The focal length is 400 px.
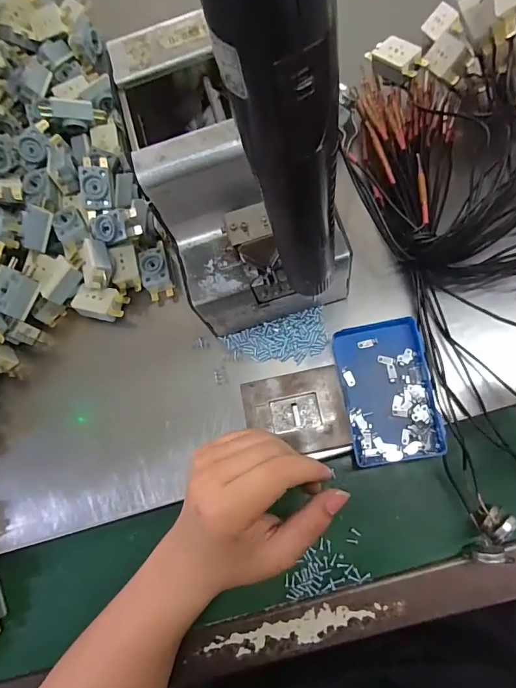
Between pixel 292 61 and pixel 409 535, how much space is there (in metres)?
0.331

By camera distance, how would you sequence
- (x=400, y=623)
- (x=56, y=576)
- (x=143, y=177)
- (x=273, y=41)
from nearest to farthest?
(x=273, y=41)
(x=143, y=177)
(x=400, y=623)
(x=56, y=576)

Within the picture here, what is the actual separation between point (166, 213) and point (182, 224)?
0.054ft

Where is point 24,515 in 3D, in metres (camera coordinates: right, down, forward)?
(-0.206, 0.153, 0.362)

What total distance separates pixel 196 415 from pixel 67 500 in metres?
0.136

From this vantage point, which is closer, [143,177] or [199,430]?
[143,177]

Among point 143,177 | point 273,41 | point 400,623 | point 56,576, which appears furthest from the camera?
point 56,576

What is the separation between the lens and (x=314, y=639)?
30.4 cm

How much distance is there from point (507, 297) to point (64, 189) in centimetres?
42.5

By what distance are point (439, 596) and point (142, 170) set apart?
37.4cm

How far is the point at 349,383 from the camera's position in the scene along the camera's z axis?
334mm

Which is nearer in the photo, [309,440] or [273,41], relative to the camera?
[273,41]

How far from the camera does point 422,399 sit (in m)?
0.319

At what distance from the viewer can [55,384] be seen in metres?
0.401

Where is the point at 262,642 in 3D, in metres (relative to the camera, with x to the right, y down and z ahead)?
(0.005, 0.242, 0.310)

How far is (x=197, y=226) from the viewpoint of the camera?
307 millimetres

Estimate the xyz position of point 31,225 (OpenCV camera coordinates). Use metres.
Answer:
(-0.201, -0.104, 0.384)

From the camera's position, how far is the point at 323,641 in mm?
303

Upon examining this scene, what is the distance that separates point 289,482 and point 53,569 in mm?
277

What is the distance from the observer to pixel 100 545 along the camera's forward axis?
0.375 m

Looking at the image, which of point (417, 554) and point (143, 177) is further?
point (417, 554)

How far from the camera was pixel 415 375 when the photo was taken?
326 mm

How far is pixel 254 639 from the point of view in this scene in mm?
312
